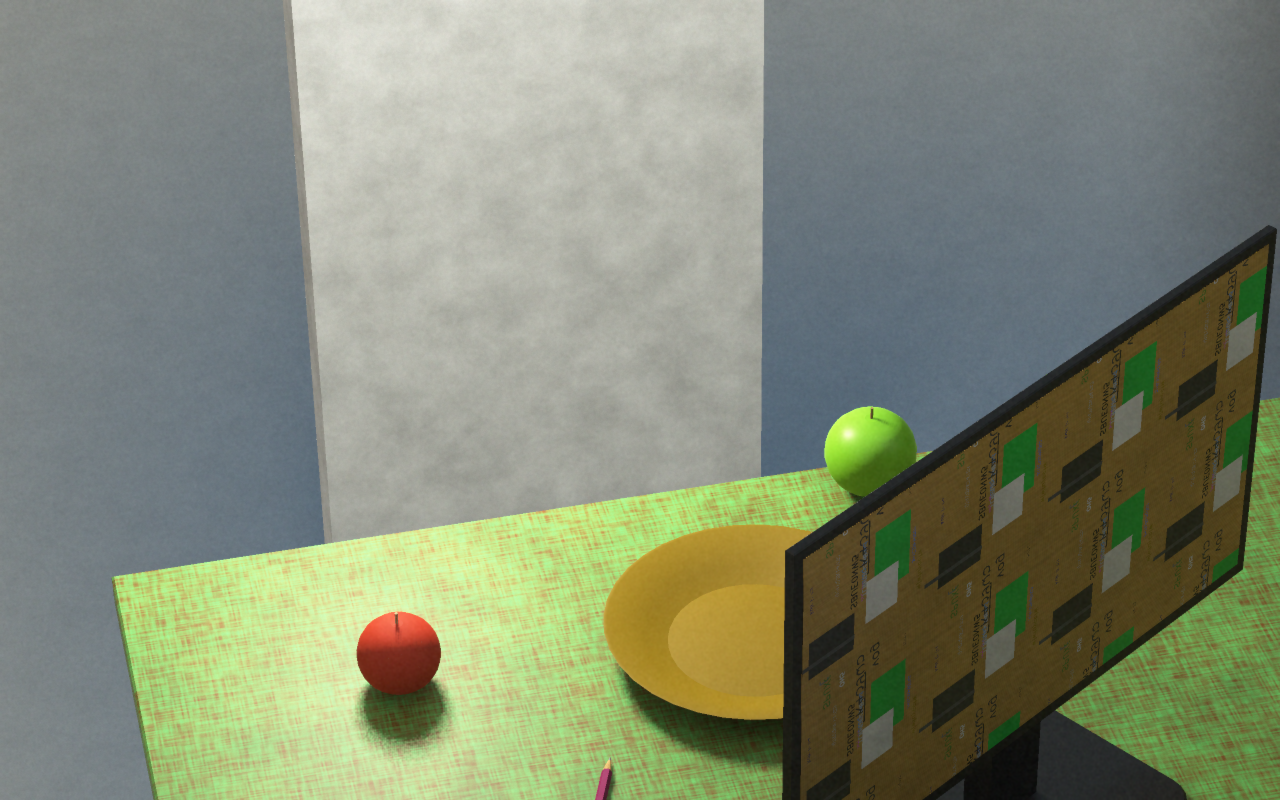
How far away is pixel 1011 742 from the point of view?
9.482ft

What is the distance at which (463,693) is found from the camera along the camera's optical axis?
3085mm

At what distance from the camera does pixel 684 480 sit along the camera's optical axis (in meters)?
4.468

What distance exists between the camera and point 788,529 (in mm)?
3202

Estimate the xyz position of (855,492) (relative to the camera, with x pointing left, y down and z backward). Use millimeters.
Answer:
(-176, 76, -3254)

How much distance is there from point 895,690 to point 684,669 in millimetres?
390

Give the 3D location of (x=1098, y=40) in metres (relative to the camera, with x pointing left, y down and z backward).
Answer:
(-0.645, -0.506, -5.603)

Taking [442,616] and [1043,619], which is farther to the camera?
[442,616]

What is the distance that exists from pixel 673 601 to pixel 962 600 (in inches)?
17.91

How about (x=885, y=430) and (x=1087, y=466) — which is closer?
(x=1087, y=466)

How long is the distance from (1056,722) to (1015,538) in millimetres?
311

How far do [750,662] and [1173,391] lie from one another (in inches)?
17.54

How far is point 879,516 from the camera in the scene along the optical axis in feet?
8.603

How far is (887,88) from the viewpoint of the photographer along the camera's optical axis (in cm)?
550.9

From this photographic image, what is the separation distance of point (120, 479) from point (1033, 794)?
82.03 inches

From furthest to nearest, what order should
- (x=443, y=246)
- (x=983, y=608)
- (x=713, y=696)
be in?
(x=443, y=246)
(x=713, y=696)
(x=983, y=608)

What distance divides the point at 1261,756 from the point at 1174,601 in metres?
0.142

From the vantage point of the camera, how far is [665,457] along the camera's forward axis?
4442 millimetres

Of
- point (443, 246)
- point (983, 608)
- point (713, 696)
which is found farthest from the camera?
point (443, 246)

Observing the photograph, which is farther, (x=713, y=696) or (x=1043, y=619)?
(x=713, y=696)

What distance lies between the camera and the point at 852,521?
2.601 m

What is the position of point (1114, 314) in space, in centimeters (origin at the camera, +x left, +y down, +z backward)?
(-60.5, -10.9, -507.5)

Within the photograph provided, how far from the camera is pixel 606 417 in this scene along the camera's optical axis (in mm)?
4390
